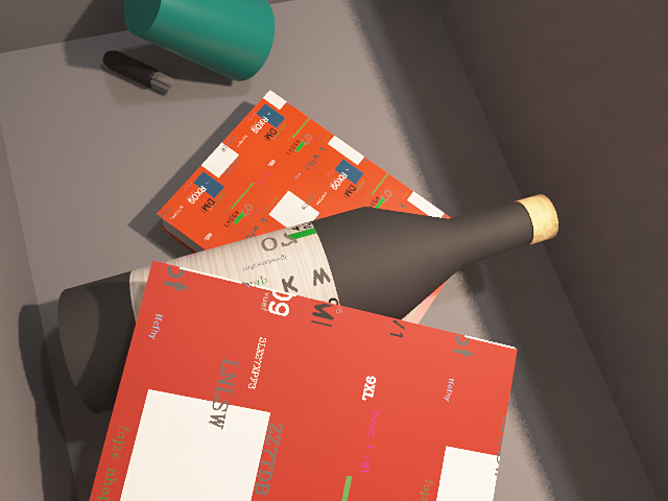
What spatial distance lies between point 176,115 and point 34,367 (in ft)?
0.710

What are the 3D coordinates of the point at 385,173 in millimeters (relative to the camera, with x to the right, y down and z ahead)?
(38, -57, 457)

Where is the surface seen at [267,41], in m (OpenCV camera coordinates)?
(-0.049, -0.155, 0.457)

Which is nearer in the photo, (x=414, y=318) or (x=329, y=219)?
(x=329, y=219)

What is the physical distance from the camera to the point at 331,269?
34.7 cm

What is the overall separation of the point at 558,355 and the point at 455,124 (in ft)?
0.662

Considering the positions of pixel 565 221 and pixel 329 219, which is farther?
pixel 565 221

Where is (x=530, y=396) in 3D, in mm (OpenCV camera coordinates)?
(143, 106, 451)

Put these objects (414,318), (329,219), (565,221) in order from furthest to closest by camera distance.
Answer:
(565,221) > (414,318) > (329,219)

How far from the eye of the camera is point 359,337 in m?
0.342

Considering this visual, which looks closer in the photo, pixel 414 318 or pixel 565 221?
pixel 414 318

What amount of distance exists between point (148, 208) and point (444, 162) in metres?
0.235

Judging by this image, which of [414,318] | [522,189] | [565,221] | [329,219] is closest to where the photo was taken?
[329,219]

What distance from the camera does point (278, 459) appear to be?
322 millimetres

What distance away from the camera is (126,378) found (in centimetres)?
30.5

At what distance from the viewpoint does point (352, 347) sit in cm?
34.0

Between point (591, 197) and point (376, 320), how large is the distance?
186 mm

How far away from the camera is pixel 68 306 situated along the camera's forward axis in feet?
1.105

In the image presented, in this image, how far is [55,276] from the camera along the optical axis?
427 millimetres

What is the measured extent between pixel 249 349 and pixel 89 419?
0.151 m

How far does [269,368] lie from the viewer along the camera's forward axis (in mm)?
326

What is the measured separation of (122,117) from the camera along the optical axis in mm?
472

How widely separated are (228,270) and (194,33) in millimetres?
181
